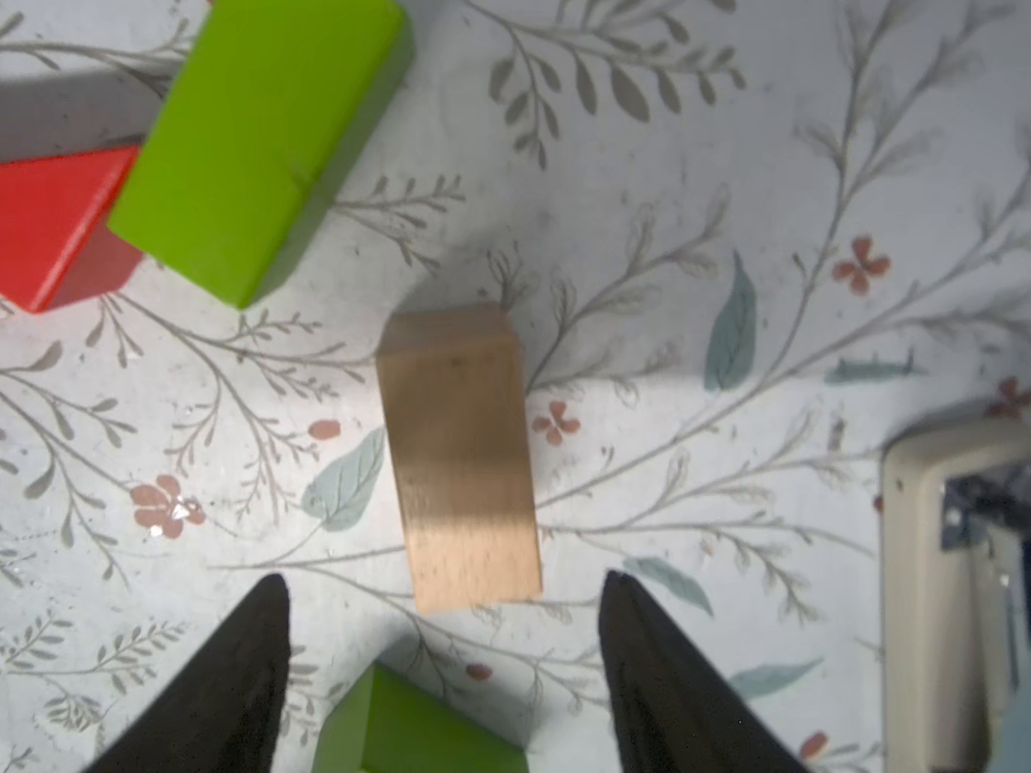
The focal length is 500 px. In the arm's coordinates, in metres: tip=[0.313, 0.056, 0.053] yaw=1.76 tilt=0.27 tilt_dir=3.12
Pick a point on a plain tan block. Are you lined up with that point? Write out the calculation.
Plain tan block: pixel (462, 458)
Spot straight below the gripper: (453, 545)
Error right in the picture ≈ 0.003 m
Error up in the picture ≈ 0.020 m
Picture right, in the arm's axes = (cos(yaw), sin(yaw)) = (cos(1.76), sin(1.76)) = (-0.188, 0.982)
Picture up, in the arm's axes = (-sin(yaw), cos(yaw)) = (-0.982, -0.188)
Move = error right · picture right + error up · picture up = 0.003 · (-0.188, 0.982) + 0.020 · (-0.982, -0.188) = (-0.020, -0.001) m
Target = tip + move = (0.313, 0.056) + (-0.020, -0.001) = (0.293, 0.055) m
Distance to move = √((-0.020)² + (-0.001)²) = 0.02002 m
Lined up (within 0.02 m)? 0.02002 ≥ 0.02, so no
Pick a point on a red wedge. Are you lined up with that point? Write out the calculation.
Red wedge: pixel (6, 220)
Spot straight below the gripper: (453, 545)
Error right in the picture ≈ -0.083 m
Error up in the picture ≈ 0.066 m
Picture right, in the arm's axes = (cos(yaw), sin(yaw)) = (cos(1.76), sin(1.76)) = (-0.188, 0.982)
Picture up, in the arm's axes = (-sin(yaw), cos(yaw)) = (-0.982, -0.188)
Move = error right · picture right + error up · picture up = -0.083 · (-0.188, 0.982) + 0.066 · (-0.982, -0.188) = (-0.049, -0.094) m
Target = tip + move = (0.313, 0.056) + (-0.049, -0.094) = (0.264, -0.038) m
Distance to move = √((-0.049)² + (-0.094)²) = 0.106 m
Lined up (within 0.02 m)? 0.106 ≥ 0.02, so no
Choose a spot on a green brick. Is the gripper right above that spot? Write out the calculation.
Green brick: pixel (263, 103)
Spot straight below the gripper: (453, 545)
Error right in the picture ≈ -0.033 m
Error up in the picture ≈ 0.086 m
Picture right, in the arm's axes = (cos(yaw), sin(yaw)) = (cos(1.76), sin(1.76)) = (-0.188, 0.982)
Picture up, in the arm's axes = (-sin(yaw), cos(yaw)) = (-0.982, -0.188)
Move = error right · picture right + error up · picture up = -0.033 · (-0.188, 0.982) + 0.086 · (-0.982, -0.188) = (-0.078, -0.049) m
Target = tip + move = (0.313, 0.056) + (-0.078, -0.049) = (0.235, 0.007) m
Distance to move = √((-0.078)² + (-0.049)²) = 0.092 m
Lined up (within 0.02 m)? 0.092 ≥ 0.02, so no
